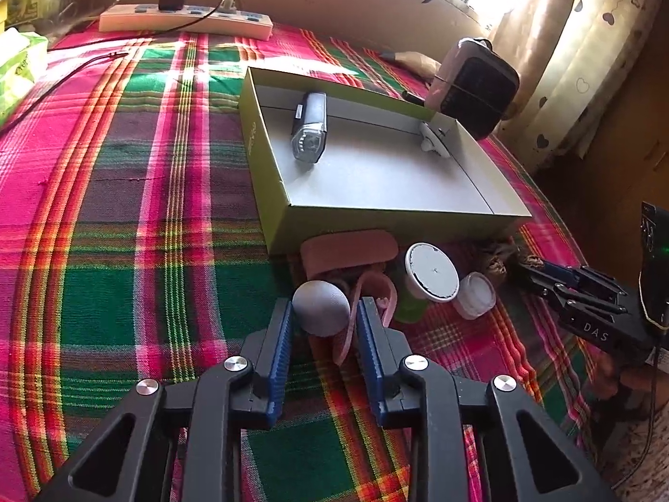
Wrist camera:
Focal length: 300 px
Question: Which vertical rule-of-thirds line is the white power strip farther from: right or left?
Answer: right

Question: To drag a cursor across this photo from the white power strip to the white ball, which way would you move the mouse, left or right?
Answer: right

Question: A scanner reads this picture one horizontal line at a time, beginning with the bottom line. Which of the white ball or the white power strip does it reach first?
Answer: the white ball

